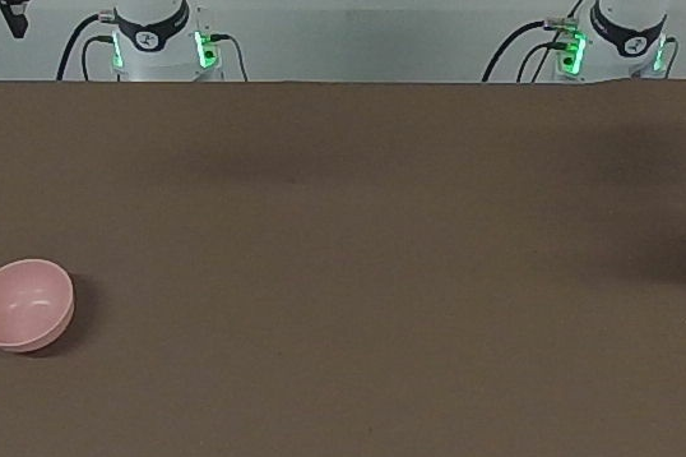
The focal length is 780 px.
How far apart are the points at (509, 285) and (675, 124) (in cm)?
39.8
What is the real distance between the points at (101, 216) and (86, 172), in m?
0.088
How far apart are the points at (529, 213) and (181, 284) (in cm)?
48.4
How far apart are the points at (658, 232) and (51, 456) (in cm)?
81.6
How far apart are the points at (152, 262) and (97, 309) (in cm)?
9.3
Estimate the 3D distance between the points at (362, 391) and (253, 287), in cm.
20.2
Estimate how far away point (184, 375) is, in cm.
94.3
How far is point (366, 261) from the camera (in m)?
1.045
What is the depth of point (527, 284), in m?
1.026
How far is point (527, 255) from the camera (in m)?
1.052
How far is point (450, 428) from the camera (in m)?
0.910
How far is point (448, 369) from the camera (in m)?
0.954
